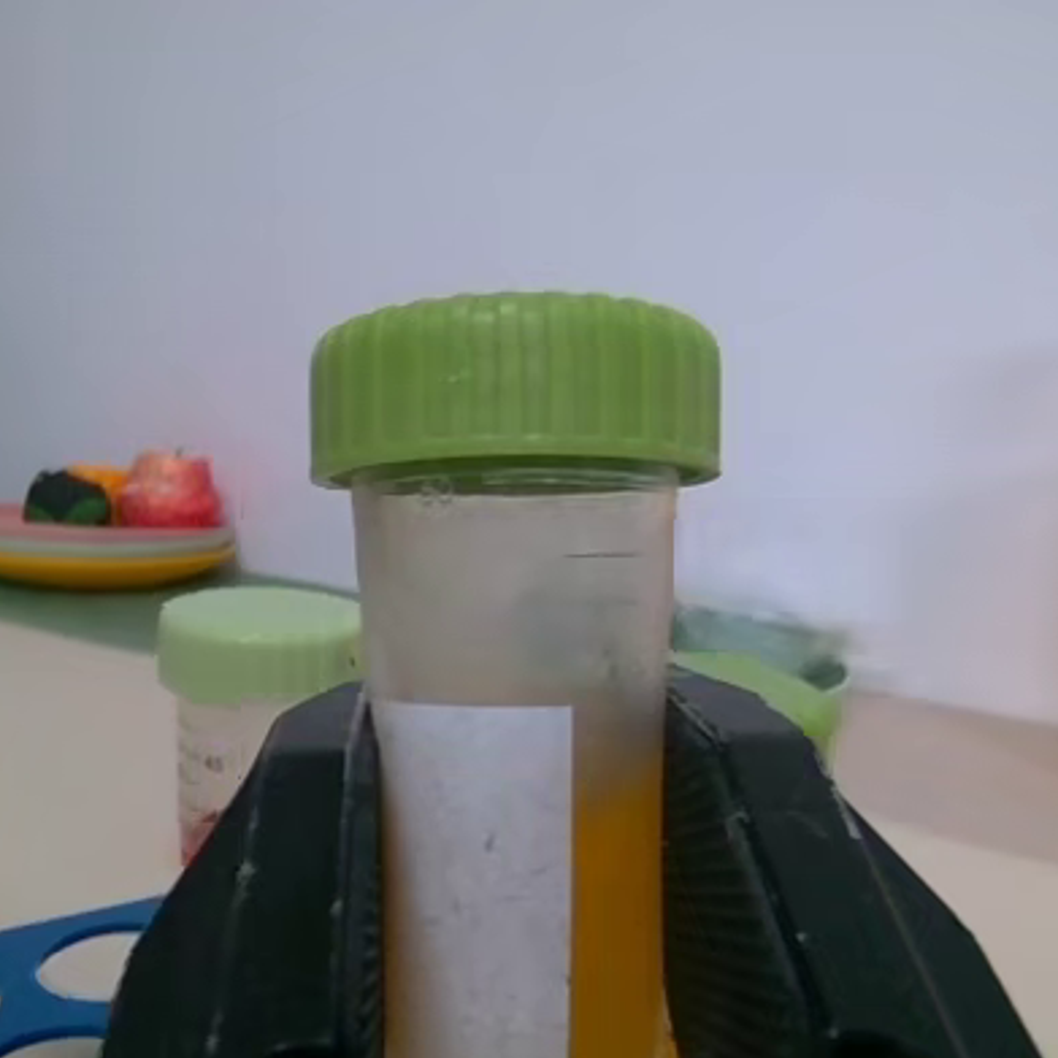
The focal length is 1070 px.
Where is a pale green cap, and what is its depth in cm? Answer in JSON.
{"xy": [496, 377], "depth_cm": 7.3}
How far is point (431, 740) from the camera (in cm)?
8.0
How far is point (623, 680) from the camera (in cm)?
8.1
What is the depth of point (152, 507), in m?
0.767
